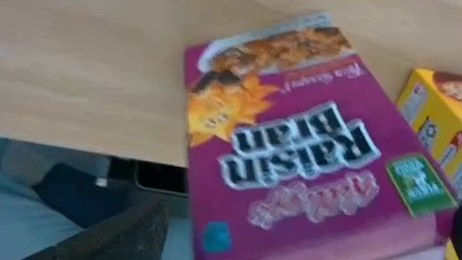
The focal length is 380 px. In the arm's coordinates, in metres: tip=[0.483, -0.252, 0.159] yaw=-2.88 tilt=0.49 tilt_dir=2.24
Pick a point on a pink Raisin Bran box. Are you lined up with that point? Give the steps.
Pink Raisin Bran box: at (306, 157)
Where the gripper would land: (310, 214)
Gap right in the picture ≈ 0.003 m
Gap up in the picture ≈ 0.007 m
Picture right, in the arm's axes = (cos(yaw), sin(yaw)) = (cos(-2.88), sin(-2.88)) = (-0.966, -0.259)
Picture up, in the arm's axes = (-sin(yaw), cos(yaw)) = (0.259, -0.966)
Move = gap right × picture right + gap up × picture up = 0.003 × (-0.966, -0.259) + 0.007 × (0.259, -0.966) = (-0.001, -0.008) m
New position = tip + move = (0.483, -0.252) + (-0.001, -0.008) = (0.482, -0.260) m
Length of the move = √((-0.001)² + (-0.008)²) = 0.008 m
Lined up (within 0.02 m)? 0.008 < 0.02, so yes
